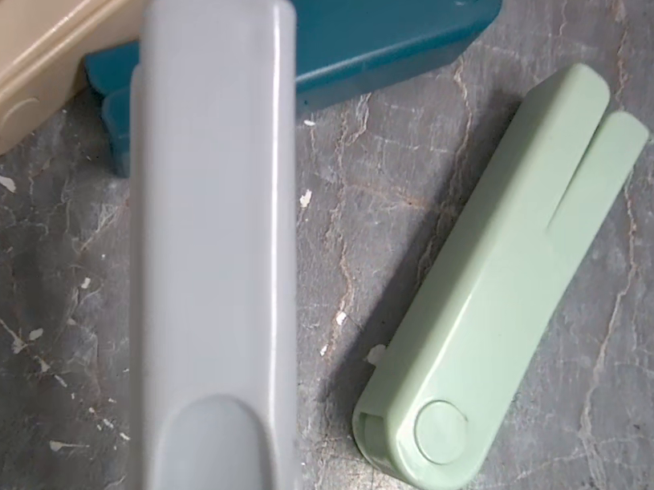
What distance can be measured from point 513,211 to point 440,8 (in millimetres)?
67

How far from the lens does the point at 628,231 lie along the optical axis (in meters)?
0.231

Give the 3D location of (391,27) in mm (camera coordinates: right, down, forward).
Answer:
(19, -66, 183)

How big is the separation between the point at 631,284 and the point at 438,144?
86mm

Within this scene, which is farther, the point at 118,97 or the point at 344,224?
the point at 344,224

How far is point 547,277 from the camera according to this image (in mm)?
183

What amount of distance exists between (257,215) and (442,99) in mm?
161

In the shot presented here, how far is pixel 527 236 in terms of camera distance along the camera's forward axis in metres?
0.183

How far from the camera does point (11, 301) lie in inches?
5.94

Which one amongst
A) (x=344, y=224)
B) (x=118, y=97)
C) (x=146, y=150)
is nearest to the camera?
(x=146, y=150)

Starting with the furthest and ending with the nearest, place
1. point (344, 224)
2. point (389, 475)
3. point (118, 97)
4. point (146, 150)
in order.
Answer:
point (344, 224) > point (389, 475) > point (118, 97) > point (146, 150)

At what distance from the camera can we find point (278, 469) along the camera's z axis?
2.71 inches

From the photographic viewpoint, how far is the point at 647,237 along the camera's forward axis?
0.764 ft

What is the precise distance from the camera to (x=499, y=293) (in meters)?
0.175

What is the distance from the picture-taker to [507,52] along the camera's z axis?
0.231 metres

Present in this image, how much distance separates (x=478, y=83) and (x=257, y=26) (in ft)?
0.545

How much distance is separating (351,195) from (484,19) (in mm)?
68

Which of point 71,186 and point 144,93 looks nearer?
point 144,93

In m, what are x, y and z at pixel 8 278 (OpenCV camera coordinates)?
(-0.099, 0.010, 0.152)

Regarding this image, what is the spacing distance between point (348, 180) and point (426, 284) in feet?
0.140

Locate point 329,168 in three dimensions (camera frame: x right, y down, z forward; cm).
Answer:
(-0.1, -2.6, 19.6)

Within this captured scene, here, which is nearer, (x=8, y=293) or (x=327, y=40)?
(x=8, y=293)

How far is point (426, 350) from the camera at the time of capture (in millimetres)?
165
